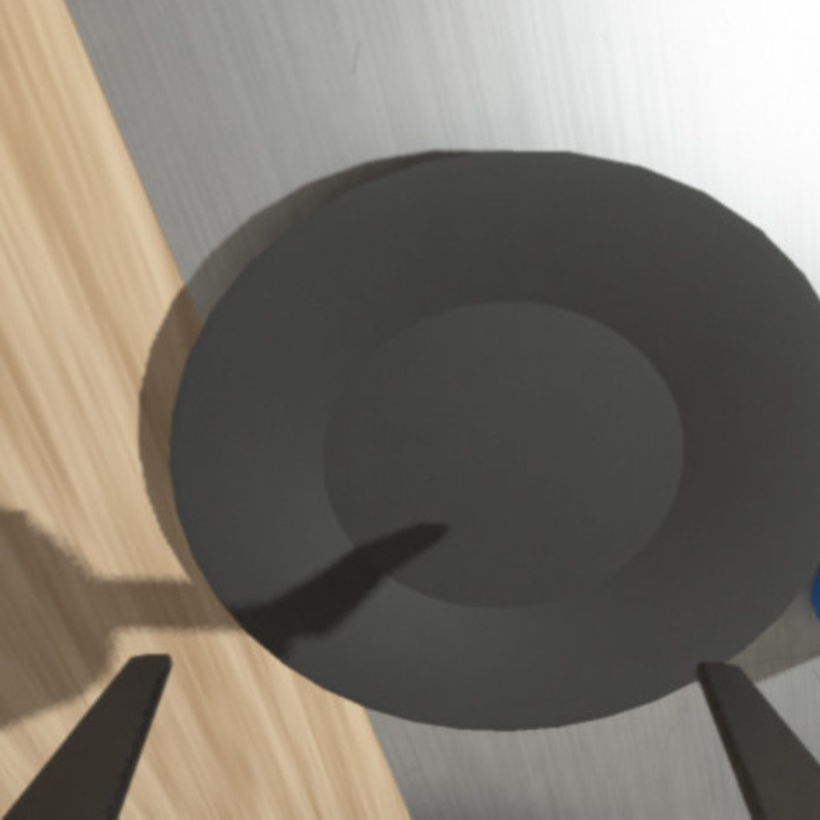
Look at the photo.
From the wrist camera's point of view, how high or low is the surface at 779,153 relative to the gripper's aim, in m? Return JSON. Use signs: + is up.
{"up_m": 0.074}
For this image, determine the depth of the plate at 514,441. [m] Return JSON.
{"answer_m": 0.196}
Am I, at my fingertips, closer than 0.12 m to the surface at 524,233? Return JSON.
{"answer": true}
how far forward along the approach axis is the surface at 779,153 relative to the finger tips
[m] Return JSON.
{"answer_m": 0.076}
